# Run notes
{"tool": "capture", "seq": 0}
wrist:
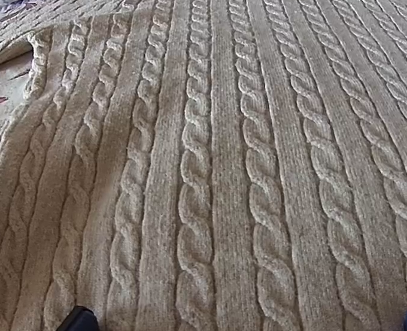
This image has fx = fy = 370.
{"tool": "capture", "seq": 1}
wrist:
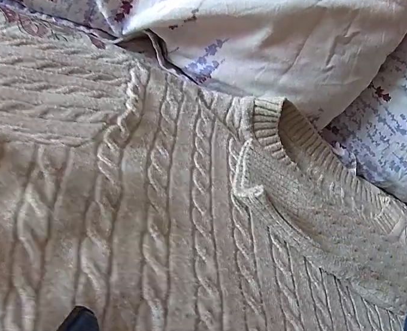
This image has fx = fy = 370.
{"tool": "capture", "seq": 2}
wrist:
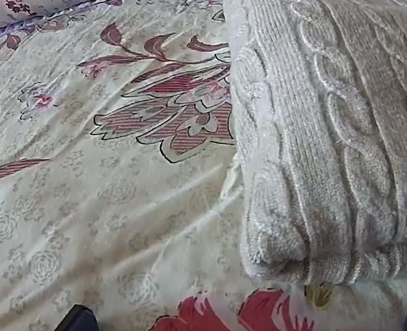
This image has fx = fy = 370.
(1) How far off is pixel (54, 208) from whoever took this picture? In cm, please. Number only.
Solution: 14.2
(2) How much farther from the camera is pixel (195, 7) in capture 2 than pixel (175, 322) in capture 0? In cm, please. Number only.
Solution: 16.4
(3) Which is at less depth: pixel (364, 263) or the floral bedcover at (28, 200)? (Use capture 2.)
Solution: pixel (364, 263)
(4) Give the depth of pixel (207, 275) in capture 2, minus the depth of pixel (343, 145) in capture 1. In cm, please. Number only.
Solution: -26.2
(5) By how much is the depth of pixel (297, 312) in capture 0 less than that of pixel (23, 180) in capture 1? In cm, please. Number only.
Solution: 3.8
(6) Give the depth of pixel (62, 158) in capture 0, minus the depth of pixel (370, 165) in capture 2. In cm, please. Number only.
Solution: 6.0
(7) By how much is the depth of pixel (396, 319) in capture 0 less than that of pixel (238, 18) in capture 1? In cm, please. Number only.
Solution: 16.3
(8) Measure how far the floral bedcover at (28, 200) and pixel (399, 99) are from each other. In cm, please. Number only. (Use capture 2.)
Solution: 14.9
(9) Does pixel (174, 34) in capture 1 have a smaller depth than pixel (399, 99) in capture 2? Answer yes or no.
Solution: No
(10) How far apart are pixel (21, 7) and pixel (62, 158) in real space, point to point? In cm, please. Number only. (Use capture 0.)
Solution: 31.5
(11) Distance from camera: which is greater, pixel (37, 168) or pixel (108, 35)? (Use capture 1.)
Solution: pixel (108, 35)
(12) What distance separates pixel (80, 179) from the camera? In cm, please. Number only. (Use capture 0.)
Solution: 15.1
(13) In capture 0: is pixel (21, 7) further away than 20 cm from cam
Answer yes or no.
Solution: Yes
